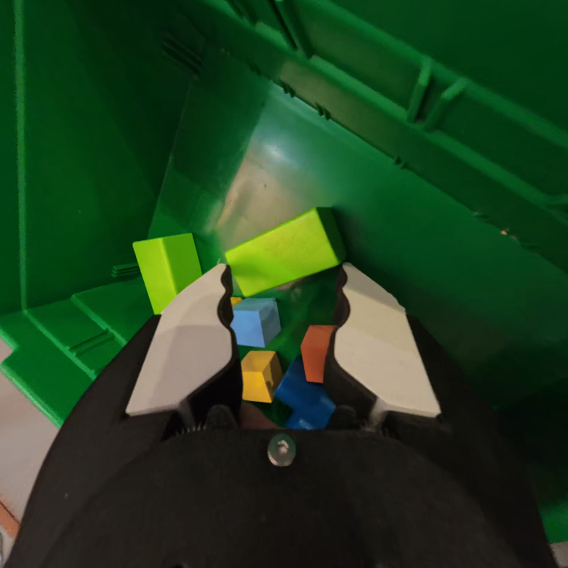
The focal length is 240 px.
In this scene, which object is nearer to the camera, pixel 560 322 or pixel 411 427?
pixel 411 427

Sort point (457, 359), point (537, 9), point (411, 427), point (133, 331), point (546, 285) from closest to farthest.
1. point (537, 9)
2. point (411, 427)
3. point (546, 285)
4. point (457, 359)
5. point (133, 331)

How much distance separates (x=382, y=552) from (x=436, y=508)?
0.012 metres

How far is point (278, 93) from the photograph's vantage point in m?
0.131

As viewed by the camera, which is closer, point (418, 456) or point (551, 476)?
point (418, 456)

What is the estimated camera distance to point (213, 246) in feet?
0.580

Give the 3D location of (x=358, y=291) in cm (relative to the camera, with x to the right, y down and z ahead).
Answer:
(3.2, 0.3, 10.2)

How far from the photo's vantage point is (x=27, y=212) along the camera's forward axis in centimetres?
12.5

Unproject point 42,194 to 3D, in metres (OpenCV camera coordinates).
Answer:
(-0.127, -0.047, 0.125)

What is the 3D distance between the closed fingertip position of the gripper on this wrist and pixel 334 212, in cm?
4.3

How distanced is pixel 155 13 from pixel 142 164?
7.3 cm

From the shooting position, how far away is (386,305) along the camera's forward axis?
0.094 metres

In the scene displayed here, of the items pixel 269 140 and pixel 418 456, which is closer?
pixel 418 456

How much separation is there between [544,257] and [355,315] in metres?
0.099

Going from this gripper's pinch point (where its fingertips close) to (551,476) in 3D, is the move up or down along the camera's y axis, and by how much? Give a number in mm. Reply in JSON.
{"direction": "down", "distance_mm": 92}

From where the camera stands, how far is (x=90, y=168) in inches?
5.28

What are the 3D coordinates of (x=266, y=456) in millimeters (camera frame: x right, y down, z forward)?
(-4, 35, 48)

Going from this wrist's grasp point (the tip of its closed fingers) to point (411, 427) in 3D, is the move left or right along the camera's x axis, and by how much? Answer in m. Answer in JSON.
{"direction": "right", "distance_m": 0.030}

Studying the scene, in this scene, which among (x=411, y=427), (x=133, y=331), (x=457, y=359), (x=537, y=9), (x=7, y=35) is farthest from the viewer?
(x=133, y=331)

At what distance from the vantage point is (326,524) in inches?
1.57

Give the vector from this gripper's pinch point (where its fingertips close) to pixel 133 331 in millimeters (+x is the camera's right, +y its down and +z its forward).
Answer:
(-114, 47, 38)

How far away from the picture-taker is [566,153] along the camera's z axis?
0.165 ft

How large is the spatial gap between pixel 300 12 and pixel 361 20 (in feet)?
0.065

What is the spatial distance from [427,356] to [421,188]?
88 mm

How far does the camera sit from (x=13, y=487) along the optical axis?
2.527 ft

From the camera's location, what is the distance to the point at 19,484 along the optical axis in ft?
2.363

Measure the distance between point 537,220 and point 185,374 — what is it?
125mm
